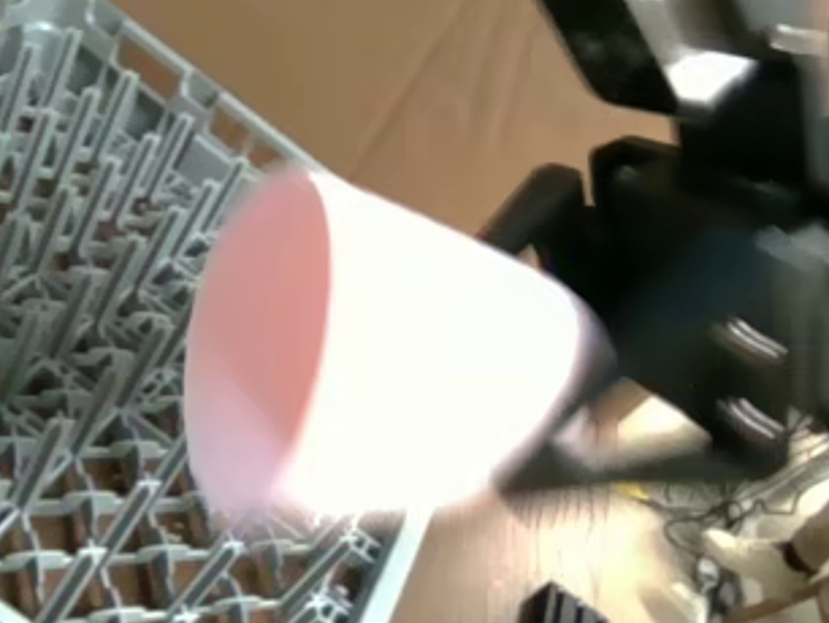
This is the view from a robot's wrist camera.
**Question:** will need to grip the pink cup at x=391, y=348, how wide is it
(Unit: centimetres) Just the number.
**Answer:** 7.9

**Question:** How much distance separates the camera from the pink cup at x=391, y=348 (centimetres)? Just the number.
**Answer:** 17.2

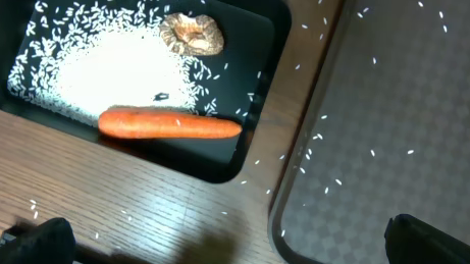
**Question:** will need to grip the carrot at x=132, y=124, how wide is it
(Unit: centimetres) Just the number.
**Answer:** 2.5

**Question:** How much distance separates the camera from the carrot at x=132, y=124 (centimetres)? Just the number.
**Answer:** 31.9

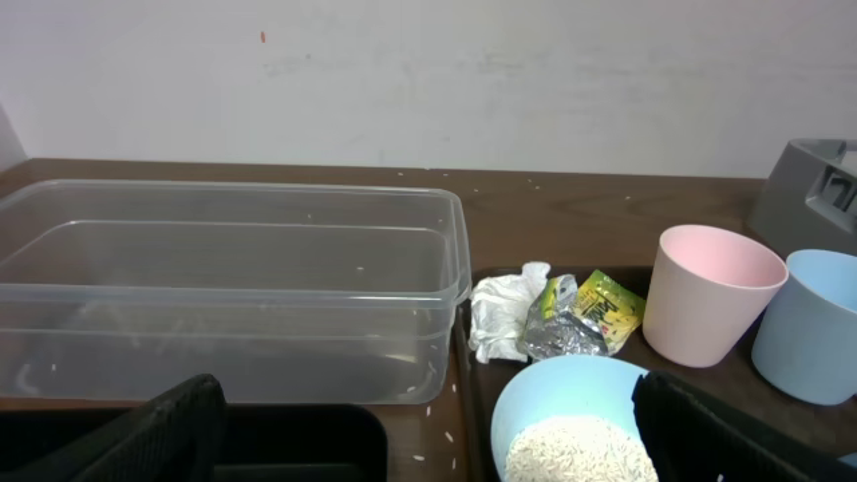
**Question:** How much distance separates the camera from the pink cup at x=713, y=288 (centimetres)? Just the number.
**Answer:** 26.4

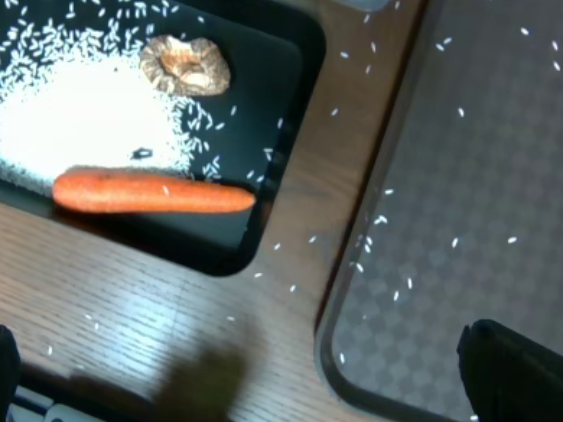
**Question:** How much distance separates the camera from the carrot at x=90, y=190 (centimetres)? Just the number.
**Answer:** 31.9

